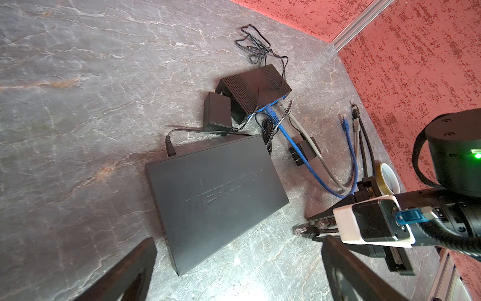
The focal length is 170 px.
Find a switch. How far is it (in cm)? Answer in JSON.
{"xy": [216, 192], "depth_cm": 19.1}
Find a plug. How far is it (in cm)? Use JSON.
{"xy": [303, 231], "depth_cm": 26.5}
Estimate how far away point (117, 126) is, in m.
0.189
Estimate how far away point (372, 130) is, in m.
0.548
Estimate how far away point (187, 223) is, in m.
0.166
